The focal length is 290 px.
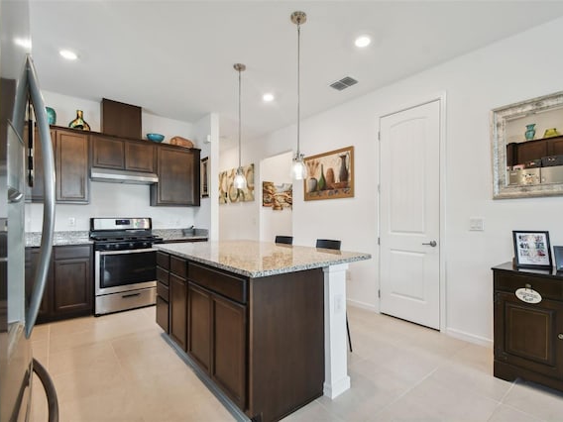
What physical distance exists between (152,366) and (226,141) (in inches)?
177

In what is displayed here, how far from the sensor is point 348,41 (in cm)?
257

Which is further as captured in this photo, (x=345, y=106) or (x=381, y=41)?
(x=345, y=106)

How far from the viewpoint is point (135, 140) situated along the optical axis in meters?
4.14

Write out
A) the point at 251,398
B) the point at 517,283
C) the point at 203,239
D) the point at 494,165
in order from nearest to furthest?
the point at 251,398
the point at 517,283
the point at 494,165
the point at 203,239

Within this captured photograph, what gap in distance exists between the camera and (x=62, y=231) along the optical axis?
3915 mm

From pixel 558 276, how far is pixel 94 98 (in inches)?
205

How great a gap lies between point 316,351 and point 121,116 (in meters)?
3.97

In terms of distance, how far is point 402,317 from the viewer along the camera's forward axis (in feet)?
10.5

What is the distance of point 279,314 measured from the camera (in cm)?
171

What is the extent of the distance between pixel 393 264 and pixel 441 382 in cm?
144

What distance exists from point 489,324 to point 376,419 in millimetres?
1575

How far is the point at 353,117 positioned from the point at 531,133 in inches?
77.4

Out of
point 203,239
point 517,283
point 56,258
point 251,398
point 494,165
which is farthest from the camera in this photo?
point 203,239

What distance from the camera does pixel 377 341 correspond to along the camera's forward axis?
272 cm

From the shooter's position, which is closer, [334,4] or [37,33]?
[334,4]

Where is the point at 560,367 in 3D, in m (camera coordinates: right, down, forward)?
(1.80, 1.00, 1.79)

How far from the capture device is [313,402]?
185cm

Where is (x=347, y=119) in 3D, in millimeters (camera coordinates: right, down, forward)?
(899, -1238, 3898)

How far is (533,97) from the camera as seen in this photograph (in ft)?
7.54

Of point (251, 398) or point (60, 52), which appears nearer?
point (251, 398)

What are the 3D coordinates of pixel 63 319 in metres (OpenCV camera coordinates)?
(-2.49, 1.25, 3.48)

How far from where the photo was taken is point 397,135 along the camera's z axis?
10.8 ft
